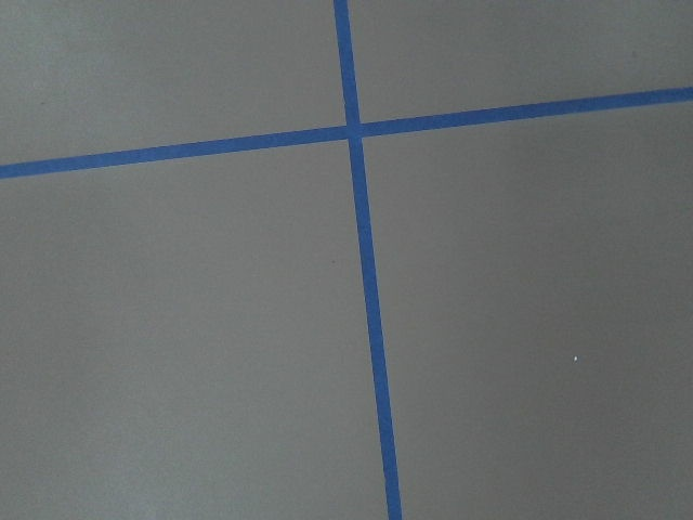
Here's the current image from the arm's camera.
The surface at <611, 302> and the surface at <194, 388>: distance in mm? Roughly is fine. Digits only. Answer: 308
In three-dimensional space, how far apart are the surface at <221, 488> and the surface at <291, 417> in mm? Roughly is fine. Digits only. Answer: 74
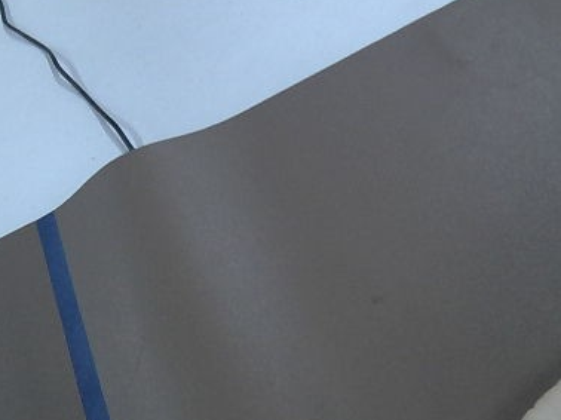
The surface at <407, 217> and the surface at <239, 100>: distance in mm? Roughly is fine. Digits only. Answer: 229
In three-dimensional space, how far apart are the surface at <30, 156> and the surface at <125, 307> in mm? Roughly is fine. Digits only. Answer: 256
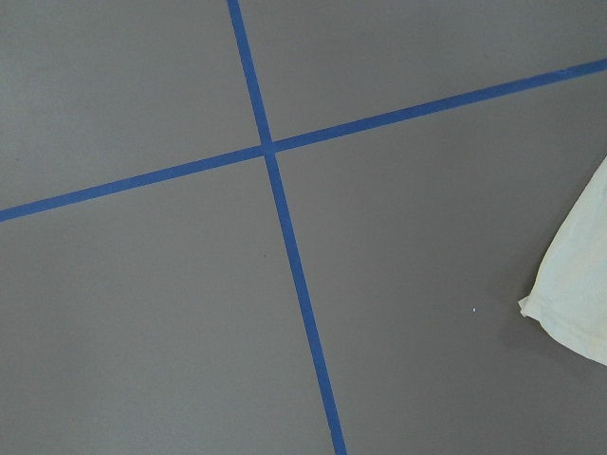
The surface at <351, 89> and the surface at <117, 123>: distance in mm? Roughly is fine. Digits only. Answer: 214
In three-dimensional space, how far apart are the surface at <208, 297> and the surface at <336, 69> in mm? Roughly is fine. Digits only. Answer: 232
